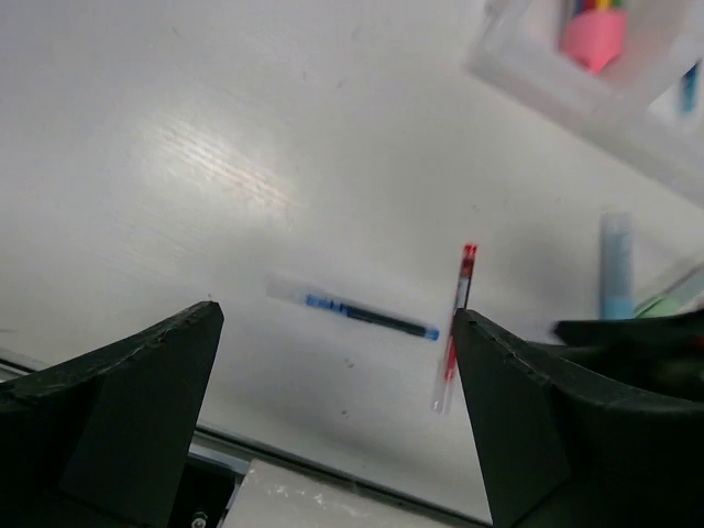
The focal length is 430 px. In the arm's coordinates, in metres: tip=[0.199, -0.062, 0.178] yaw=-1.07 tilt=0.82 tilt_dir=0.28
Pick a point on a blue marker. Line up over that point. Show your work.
Blue marker: at (287, 290)
Where the gripper would land: (291, 269)
Offset right in the picture ≈ -0.003 m
Offset up in the picture ≈ -0.016 m
Picture right, in the arm's axes = (cos(yaw), sin(yaw)) = (cos(-1.07), sin(-1.07)) = (0.480, -0.877)
Picture up, in the arm's axes = (-sin(yaw), cos(yaw)) = (0.877, 0.480)
Move = offset right * picture right + offset up * picture up = -0.003 * (0.480, -0.877) + (-0.016) * (0.877, 0.480) = (-0.015, -0.005) m
New position = tip + move = (0.199, -0.062) + (-0.015, -0.005) = (0.184, -0.067) m
Length of the move = sqrt((-0.015)^2 + (-0.005)^2) = 0.016 m
Lined up before the move (within 0.02 m)? 0.016 < 0.02, so yes
